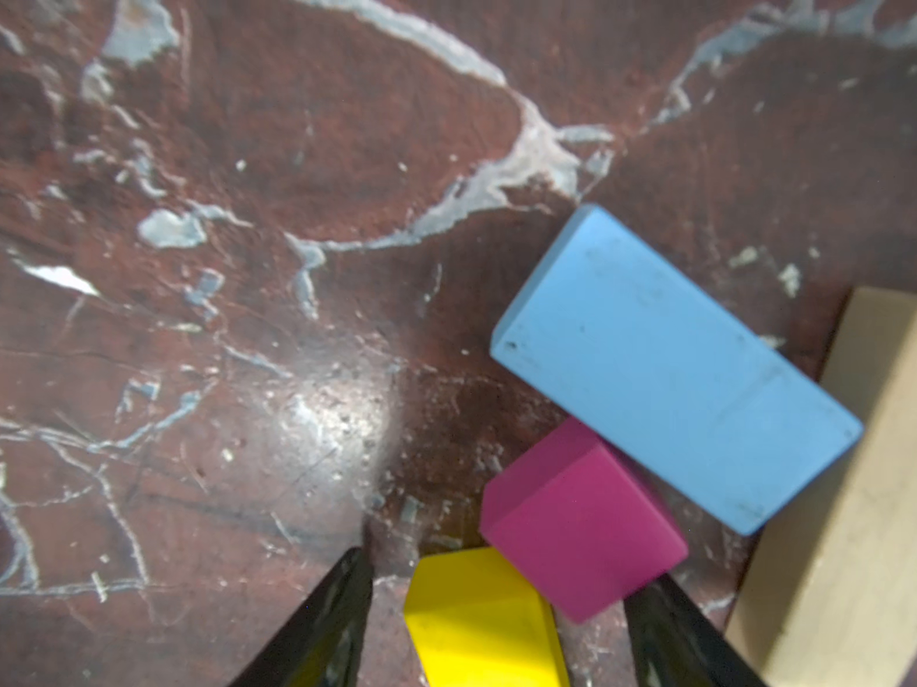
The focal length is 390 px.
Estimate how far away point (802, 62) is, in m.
0.07
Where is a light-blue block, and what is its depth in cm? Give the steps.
Location: (612, 333)
Edges: (619, 447), (727, 311)
Span in pixels = √((727 - 619)² + (447 - 311)²) = 174 px
Real span ≈ 2.8 cm
Distance from the camera = focal length · real span / span in pixels = 390 · 2.8 / 174 = 6.3 cm
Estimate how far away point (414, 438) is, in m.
0.09
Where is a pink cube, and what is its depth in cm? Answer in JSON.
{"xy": [573, 520], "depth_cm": 7.5}
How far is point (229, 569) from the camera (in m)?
0.10
